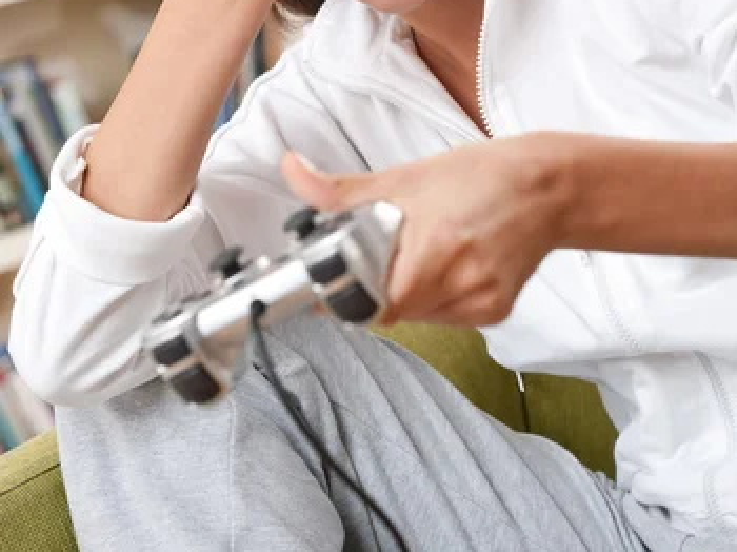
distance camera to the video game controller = 1.30 m
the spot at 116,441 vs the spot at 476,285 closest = the spot at 476,285
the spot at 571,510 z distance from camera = 1.79 m
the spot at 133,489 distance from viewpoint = 1.66 m
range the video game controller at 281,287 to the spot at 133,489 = 0.42 m
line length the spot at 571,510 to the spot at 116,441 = 0.34 m
